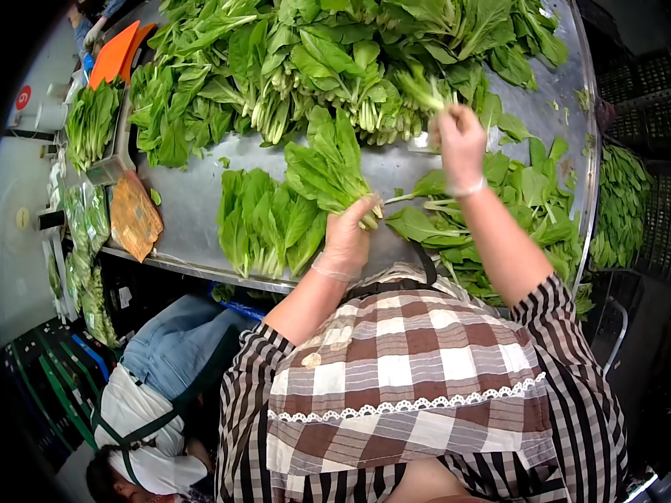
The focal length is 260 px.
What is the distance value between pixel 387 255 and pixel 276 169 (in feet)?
0.99

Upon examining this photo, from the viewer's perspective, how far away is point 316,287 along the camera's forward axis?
0.35 meters

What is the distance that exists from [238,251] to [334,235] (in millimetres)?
269

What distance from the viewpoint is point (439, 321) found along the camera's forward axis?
240 mm

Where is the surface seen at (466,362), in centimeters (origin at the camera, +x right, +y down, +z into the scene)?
(11.1, 9.8, 18.8)

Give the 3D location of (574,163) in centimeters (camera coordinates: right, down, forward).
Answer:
(55.6, -22.1, 38.4)

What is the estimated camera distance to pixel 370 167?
49.4 cm

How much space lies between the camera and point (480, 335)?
0.20 metres

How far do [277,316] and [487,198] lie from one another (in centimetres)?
33.3

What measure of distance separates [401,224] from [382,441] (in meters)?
0.42

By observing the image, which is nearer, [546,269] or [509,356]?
[509,356]

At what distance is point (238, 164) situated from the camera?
0.54 m

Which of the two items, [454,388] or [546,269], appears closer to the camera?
[454,388]

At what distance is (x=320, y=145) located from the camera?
0.35 meters

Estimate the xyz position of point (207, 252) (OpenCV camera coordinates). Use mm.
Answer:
(-326, 2, 595)

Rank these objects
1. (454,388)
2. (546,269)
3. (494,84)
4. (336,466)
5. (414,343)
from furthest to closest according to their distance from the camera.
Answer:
(494,84)
(546,269)
(414,343)
(454,388)
(336,466)

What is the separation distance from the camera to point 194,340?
0.80 metres

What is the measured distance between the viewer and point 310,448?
0.516 feet

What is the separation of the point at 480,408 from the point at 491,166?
44.7cm

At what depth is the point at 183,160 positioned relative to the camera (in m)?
0.54

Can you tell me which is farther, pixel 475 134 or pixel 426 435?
pixel 475 134

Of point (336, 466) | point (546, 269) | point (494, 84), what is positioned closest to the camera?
point (336, 466)

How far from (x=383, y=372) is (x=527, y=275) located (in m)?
0.23
